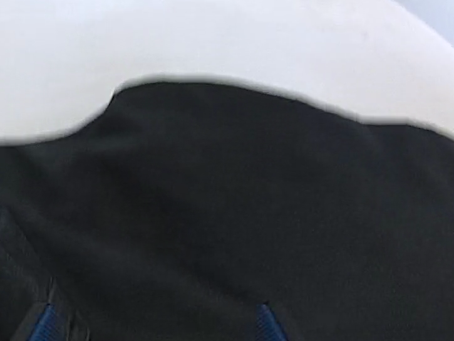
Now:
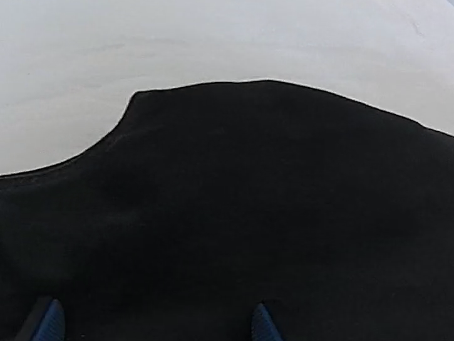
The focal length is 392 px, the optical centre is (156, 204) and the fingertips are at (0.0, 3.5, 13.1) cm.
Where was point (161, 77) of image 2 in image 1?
[141, 78]
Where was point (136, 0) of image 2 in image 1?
[124, 30]
